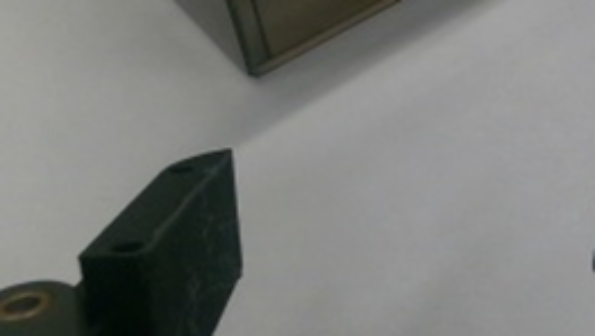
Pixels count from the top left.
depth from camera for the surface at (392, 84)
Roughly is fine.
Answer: 0.21 metres
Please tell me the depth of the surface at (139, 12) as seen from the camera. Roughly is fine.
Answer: 0.26 metres
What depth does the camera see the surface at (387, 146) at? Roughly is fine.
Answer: 0.19 metres
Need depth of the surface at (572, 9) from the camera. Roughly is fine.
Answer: 0.22 metres
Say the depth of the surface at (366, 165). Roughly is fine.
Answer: 0.19 metres
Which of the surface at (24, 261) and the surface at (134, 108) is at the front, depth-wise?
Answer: the surface at (24, 261)
